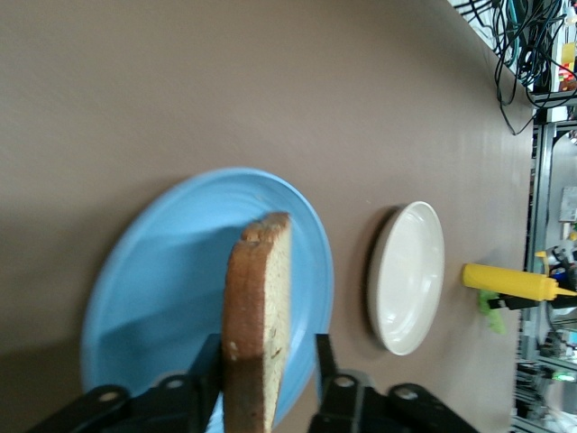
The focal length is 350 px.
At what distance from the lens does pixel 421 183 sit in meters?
0.511

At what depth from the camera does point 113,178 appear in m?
0.194

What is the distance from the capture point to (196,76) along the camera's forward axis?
228 millimetres

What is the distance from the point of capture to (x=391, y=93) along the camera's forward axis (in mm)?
424

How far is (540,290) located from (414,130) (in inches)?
15.33

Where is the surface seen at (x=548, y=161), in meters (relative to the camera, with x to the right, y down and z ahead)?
(1.249, -0.289, 1.680)

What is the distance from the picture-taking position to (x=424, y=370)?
0.579 m

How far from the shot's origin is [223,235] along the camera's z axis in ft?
0.799

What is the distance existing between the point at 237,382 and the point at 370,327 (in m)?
0.323

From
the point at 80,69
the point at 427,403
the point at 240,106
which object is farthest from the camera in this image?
the point at 240,106

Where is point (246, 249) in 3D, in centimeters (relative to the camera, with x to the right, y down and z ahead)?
(-1.8, 1.2, 14.3)

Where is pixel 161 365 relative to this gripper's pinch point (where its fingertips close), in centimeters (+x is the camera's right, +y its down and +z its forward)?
(-7.0, 2.8, 5.1)

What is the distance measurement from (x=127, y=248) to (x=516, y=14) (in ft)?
3.175

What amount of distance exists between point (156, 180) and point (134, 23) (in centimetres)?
9.0

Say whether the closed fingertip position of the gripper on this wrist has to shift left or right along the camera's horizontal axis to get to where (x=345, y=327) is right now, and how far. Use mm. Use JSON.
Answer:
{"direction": "right", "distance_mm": 70}

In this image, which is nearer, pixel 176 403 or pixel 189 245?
pixel 176 403

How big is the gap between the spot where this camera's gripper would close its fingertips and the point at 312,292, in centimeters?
14.9

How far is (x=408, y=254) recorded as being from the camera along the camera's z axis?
1.581 feet

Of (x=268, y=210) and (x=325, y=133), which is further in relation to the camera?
(x=325, y=133)

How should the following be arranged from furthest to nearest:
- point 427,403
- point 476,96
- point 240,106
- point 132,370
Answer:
point 476,96 → point 240,106 → point 132,370 → point 427,403

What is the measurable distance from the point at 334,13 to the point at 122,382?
34.5 centimetres

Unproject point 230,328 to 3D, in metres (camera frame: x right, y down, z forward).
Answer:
(-0.024, 0.042, 0.136)

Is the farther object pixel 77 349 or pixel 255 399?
pixel 77 349

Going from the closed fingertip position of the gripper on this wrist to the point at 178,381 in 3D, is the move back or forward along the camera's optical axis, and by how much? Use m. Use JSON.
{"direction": "back", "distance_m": 0.048}

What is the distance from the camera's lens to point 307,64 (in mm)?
307

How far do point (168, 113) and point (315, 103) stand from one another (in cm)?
14.8

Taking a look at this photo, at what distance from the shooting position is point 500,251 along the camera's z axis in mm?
949
